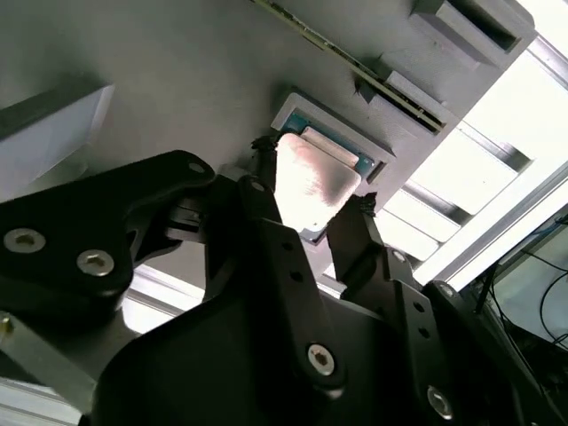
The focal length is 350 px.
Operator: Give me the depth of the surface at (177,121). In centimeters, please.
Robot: Roughly 16.4 centimeters.
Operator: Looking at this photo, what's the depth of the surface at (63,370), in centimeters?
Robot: Roughly 5.8 centimeters.
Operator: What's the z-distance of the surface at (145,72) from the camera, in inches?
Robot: Roughly 6.0 inches.
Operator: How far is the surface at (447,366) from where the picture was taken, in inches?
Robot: Roughly 3.0 inches.
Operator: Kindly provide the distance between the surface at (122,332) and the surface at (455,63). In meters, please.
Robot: Roughly 0.157 meters.
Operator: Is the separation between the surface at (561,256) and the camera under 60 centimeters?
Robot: No.
